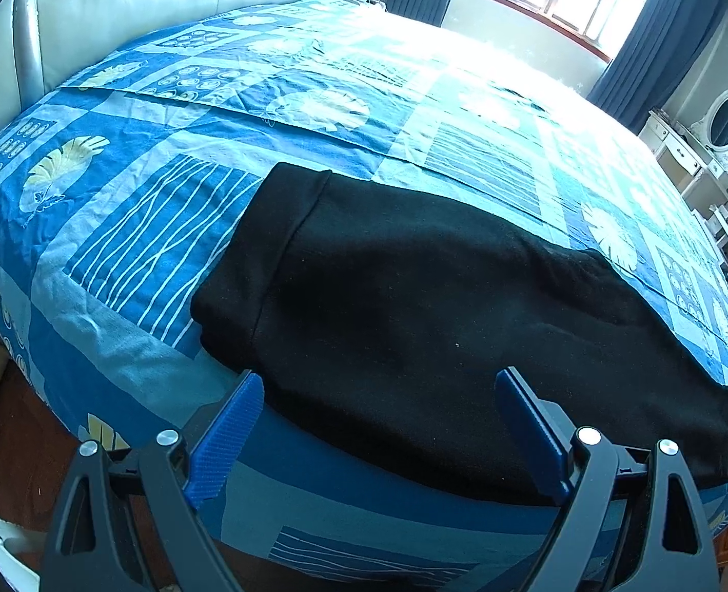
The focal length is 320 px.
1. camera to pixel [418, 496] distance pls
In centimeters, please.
14.5 centimeters.
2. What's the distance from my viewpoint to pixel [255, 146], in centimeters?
27.1 centimeters.
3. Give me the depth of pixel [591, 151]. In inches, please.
21.2 inches.
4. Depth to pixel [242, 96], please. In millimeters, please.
326 millimeters.
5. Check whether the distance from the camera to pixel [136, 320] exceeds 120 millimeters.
Yes.
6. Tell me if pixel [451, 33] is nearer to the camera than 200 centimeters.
Yes.
